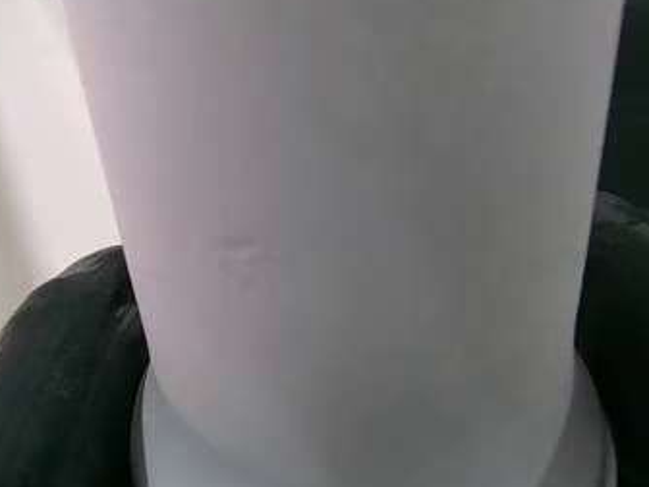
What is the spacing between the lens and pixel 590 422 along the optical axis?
0.224 ft

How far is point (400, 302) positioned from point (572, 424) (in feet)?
0.08

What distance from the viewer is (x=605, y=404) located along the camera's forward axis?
7.0 centimetres

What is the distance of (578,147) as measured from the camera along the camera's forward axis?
0.05m

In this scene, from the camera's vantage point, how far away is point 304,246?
5.1 cm

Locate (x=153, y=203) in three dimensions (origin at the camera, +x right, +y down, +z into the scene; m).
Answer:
(-0.012, -0.003, 0.053)

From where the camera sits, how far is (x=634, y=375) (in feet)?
0.22

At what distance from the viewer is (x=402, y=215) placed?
2.00 inches

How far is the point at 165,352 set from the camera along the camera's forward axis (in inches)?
2.35

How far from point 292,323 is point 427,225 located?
11mm

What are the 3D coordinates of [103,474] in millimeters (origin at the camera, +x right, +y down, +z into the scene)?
(-18, 19, 64)

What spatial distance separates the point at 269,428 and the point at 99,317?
0.069 feet

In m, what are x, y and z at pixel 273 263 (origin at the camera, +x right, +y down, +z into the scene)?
(-0.003, 0.001, 0.052)

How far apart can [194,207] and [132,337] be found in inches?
0.94

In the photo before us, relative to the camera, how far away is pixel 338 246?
5.1 centimetres

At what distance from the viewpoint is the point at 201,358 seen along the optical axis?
5.7 centimetres

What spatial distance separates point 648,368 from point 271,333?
0.104ft
